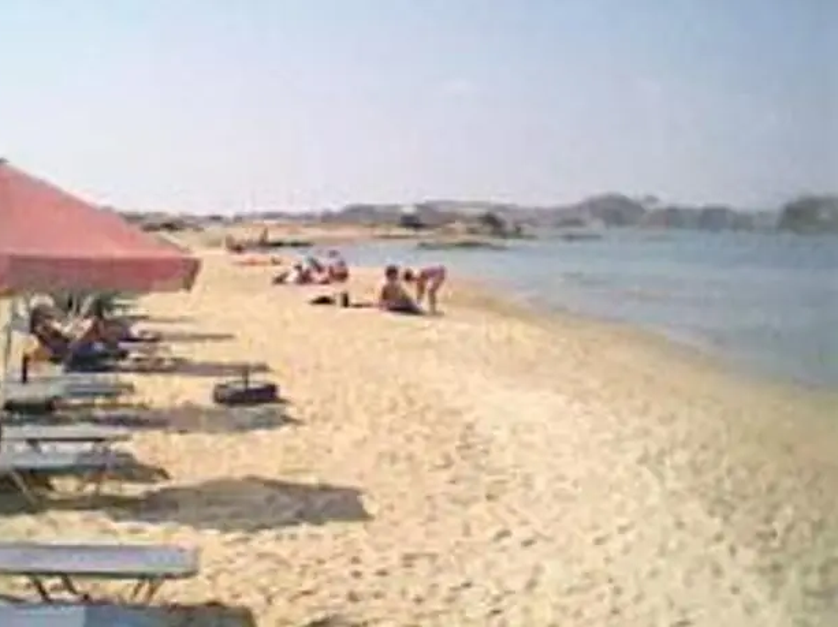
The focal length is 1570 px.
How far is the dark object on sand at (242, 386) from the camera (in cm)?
731.6
